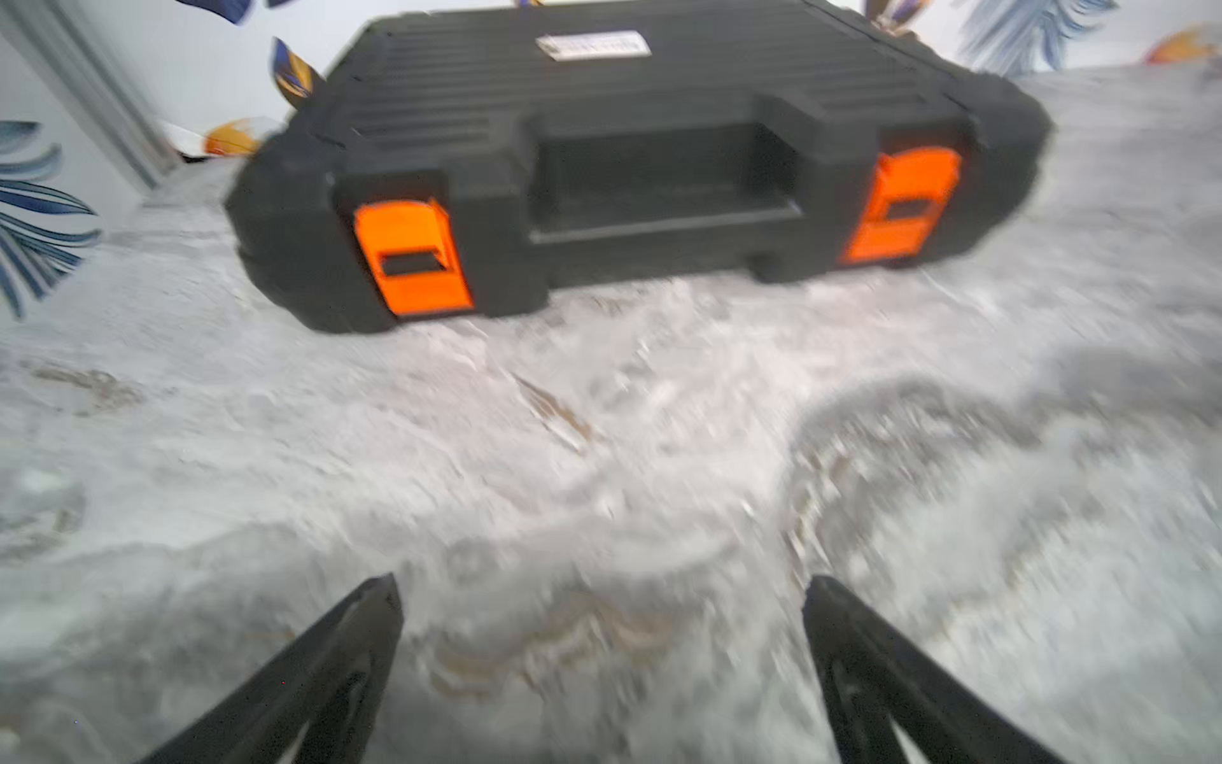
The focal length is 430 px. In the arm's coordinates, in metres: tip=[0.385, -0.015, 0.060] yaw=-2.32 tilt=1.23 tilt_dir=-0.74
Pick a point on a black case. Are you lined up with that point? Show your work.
Black case: pixel (697, 157)
Going straight down, the gripper lands at: (605, 654)
Error right in the picture ≈ 0.047 m
Error up in the picture ≈ 0.184 m
Picture right, in the arm's axes = (cos(yaw), sin(yaw)) = (cos(-2.32), sin(-2.32)) = (-0.681, -0.732)
Picture up, in the arm's axes = (-sin(yaw), cos(yaw)) = (0.732, -0.681)
Move = error right × picture right + error up × picture up = 0.047 × (-0.681, -0.732) + 0.184 × (0.732, -0.681) = (0.103, -0.160) m
Goal = tip + move = (0.385, -0.015) + (0.103, -0.160) = (0.488, -0.175) m
Length of the move = √(0.103² + (-0.160)²) = 0.190 m
Lined up (within 0.02 m)? 0.190 ≥ 0.02, so no
